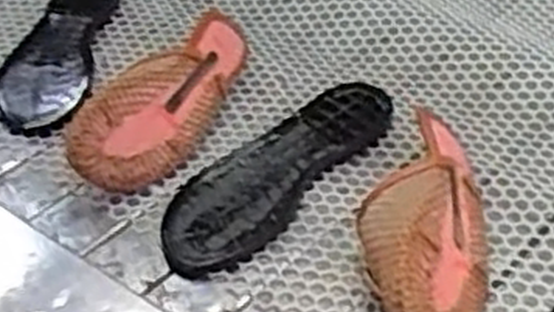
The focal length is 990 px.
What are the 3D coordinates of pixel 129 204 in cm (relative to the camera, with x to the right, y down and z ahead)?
(-11.8, 3.9, 79.5)

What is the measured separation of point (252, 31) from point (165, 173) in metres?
0.28

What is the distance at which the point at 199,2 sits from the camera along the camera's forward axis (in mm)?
1055

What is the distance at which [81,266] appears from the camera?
73.4 centimetres

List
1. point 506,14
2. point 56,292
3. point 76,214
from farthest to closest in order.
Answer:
point 506,14 → point 76,214 → point 56,292

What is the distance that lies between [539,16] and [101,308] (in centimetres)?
57.1

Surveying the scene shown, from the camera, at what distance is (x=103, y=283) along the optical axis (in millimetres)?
720

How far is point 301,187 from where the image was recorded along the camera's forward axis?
0.80 metres

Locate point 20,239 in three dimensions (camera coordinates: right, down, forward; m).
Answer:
(-0.193, 0.063, 0.746)

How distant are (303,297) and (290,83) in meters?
0.28

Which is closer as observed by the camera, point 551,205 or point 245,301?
point 245,301

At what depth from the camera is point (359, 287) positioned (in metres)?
0.73

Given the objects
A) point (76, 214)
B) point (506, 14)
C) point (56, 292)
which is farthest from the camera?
point (506, 14)

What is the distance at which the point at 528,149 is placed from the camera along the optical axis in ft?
2.81

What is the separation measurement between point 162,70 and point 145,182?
98 mm

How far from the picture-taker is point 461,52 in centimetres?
98.3

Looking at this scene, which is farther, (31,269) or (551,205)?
(551,205)

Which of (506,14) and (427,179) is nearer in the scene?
(427,179)

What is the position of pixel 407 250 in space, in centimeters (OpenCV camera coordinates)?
(8.7, 6.3, 66.1)

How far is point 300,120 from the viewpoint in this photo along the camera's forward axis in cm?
85.5

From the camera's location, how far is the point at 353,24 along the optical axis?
1.03 m

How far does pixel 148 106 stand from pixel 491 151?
0.965 ft

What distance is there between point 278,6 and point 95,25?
0.21m
